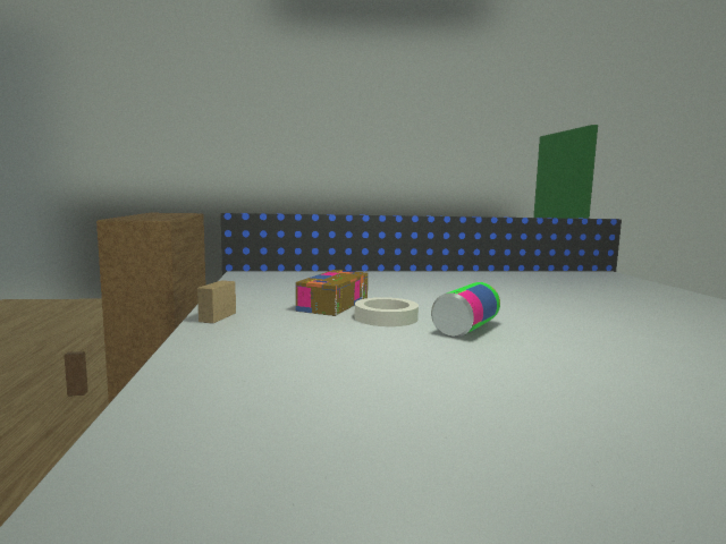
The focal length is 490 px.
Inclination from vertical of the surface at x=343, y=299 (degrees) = 0
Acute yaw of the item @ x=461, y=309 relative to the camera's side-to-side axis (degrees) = 56
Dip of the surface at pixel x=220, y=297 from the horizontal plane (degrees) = 90
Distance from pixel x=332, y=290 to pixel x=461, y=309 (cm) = 22.5
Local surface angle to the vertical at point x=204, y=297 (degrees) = 0
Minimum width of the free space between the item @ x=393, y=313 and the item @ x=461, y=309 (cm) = 4.7
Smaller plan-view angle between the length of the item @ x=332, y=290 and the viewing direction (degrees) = 21
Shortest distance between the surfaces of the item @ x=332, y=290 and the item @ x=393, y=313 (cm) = 2.9
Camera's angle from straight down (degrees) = 81
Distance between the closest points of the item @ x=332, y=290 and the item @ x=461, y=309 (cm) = 17.2
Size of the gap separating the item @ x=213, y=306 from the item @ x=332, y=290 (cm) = 10.0
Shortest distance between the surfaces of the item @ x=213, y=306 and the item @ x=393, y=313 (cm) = 20.0
